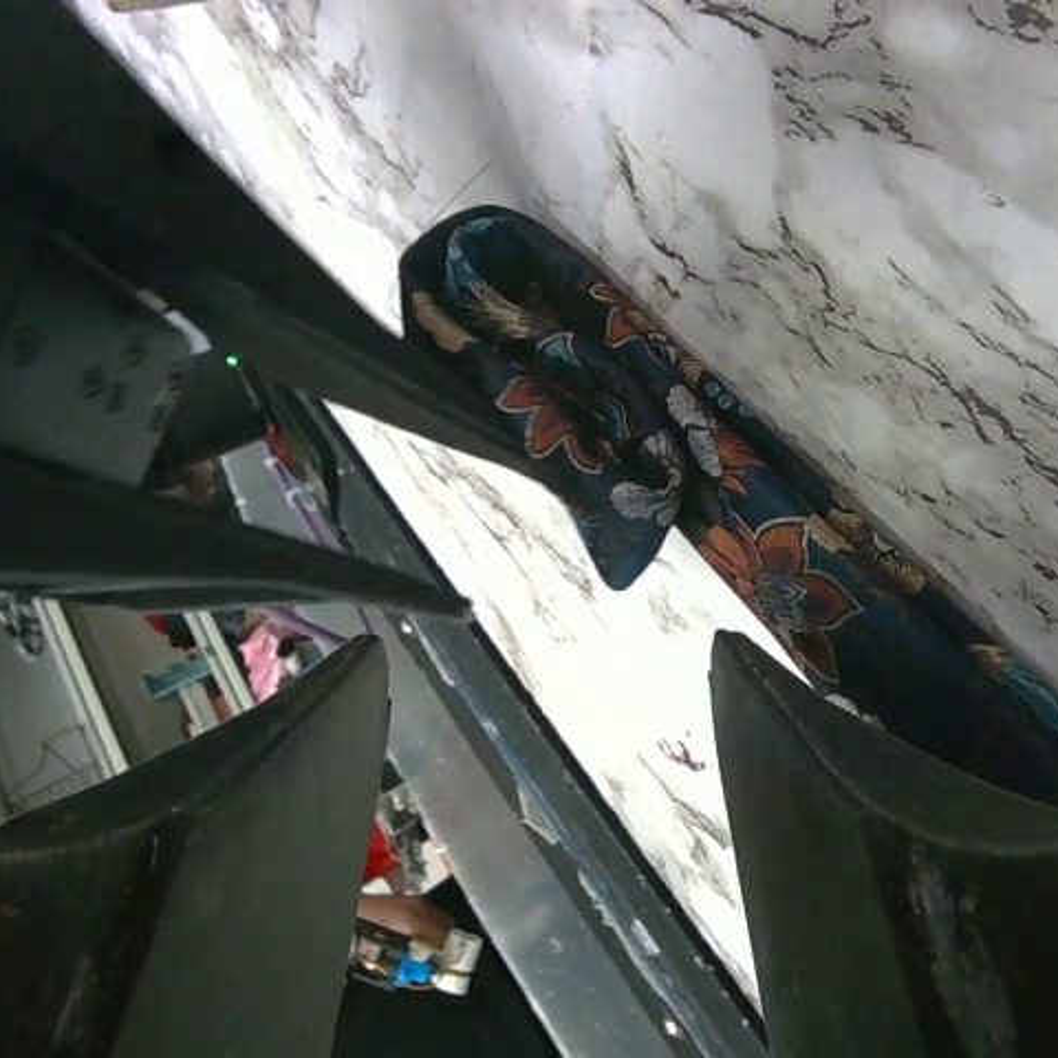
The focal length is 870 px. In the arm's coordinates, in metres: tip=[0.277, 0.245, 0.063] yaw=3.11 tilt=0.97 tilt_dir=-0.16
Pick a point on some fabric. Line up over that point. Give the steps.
Fabric: pixel (633, 430)
Where the gripper would land: (708, 561)
Offset right in the picture ≈ -0.020 m
Offset up in the picture ≈ 0.020 m
Picture right, in the arm's axes = (cos(yaw), sin(yaw)) = (cos(3.11), sin(3.11)) = (-1.000, 0.032)
Picture up, in the arm's axes = (-sin(yaw), cos(yaw)) = (-0.032, -1.000)
Move = offset right · picture right + offset up · picture up = -0.020 · (-1.000, 0.032) + 0.020 · (-0.032, -1.000) = (0.019, -0.021) m
Target = tip + move = (0.277, 0.245) + (0.019, -0.021) = (0.296, 0.224) m
Distance to move = √(0.019² + (-0.021)²) = 0.028 m
Lined up to begin with (within 0.02 m)? 0.028 ≥ 0.02, so no
